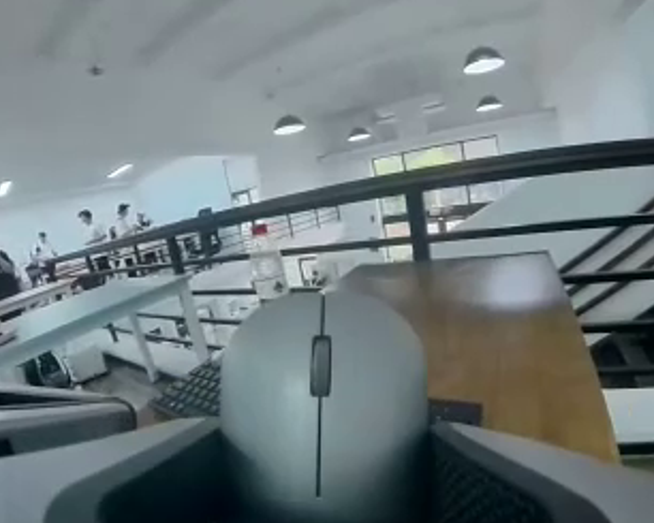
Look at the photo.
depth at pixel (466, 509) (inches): 2.5
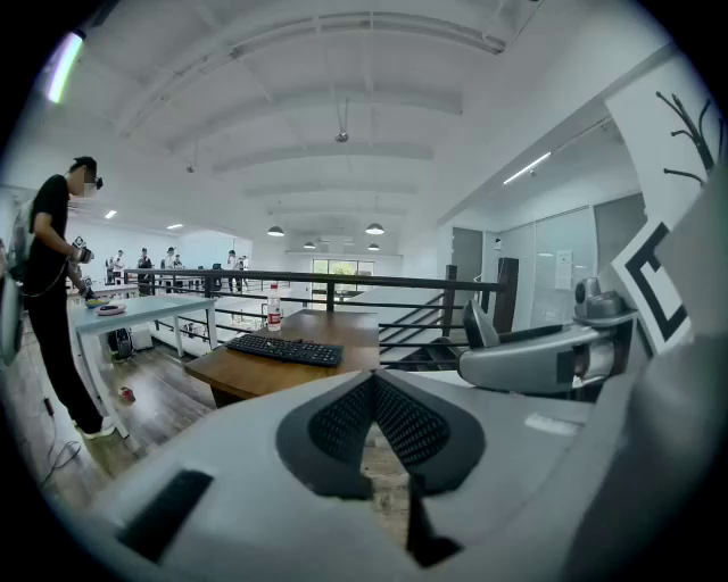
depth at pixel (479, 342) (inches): 4.5
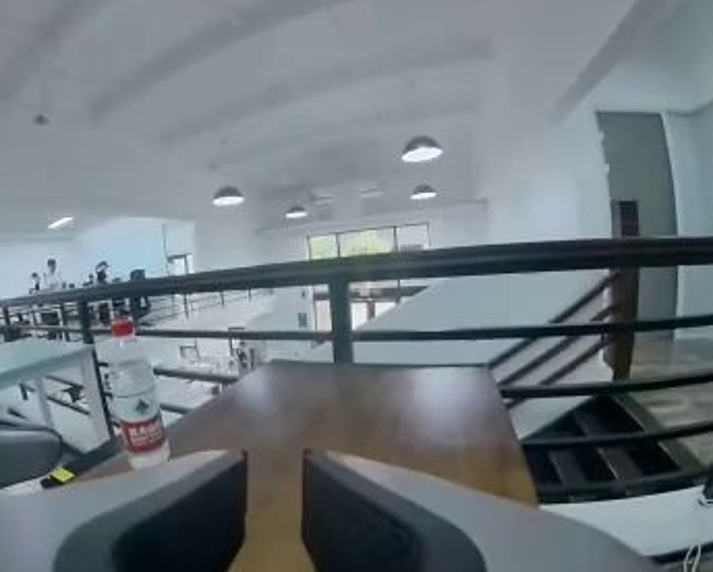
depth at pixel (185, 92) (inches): 131.0
